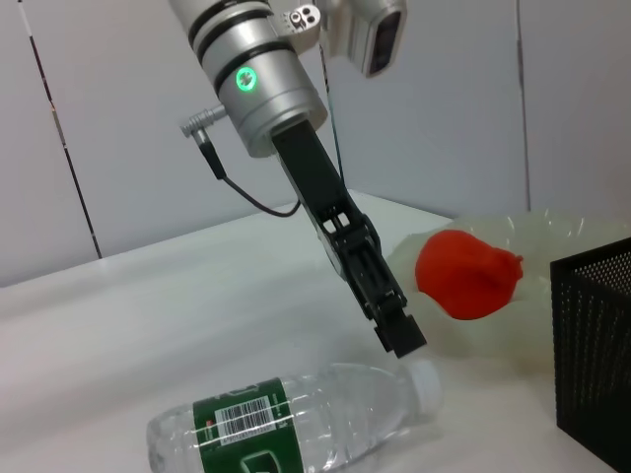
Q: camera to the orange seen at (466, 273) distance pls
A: It's 48.6 centimetres away.
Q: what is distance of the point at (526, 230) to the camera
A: 58.1 centimetres or so.
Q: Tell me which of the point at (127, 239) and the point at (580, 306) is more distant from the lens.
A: The point at (127, 239) is the more distant one.
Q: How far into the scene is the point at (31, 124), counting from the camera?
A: That's 81.4 centimetres.
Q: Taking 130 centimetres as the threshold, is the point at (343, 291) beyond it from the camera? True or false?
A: False
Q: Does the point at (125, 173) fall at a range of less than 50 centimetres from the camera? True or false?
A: False
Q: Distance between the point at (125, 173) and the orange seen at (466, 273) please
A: Just about 57.7 centimetres.
